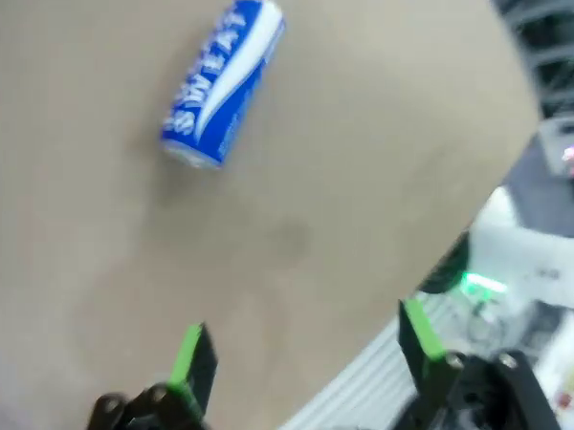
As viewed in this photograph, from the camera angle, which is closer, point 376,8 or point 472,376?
point 472,376

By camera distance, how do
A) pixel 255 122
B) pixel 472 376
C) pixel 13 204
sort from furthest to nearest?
1. pixel 255 122
2. pixel 13 204
3. pixel 472 376

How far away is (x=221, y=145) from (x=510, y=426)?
21.7 centimetres

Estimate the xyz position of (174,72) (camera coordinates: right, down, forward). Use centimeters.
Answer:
(-9.4, -12.0, 26.5)

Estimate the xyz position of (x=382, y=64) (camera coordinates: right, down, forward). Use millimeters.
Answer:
(113, -179, 376)

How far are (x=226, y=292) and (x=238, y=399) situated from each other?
112mm

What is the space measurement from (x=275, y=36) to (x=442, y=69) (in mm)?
304

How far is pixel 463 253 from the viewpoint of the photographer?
0.509 m

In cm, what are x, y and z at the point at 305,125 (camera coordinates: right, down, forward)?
(1.8, -8.6, 32.7)

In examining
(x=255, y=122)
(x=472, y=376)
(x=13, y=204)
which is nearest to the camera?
(x=472, y=376)

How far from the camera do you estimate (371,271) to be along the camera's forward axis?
37.3 cm

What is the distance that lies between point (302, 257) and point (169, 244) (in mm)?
127

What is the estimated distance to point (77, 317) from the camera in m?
0.233

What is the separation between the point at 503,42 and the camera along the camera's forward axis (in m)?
0.453

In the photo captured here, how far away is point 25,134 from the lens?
8.20 inches

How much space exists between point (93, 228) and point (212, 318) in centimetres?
12.6

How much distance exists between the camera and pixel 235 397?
0.301 metres

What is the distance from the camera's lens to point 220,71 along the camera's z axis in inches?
8.69

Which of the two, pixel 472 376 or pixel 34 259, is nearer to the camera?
pixel 472 376

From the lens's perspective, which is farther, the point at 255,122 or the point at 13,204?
the point at 255,122

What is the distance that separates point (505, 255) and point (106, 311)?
55.6cm

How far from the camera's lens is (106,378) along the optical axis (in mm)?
244

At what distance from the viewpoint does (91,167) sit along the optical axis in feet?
0.776
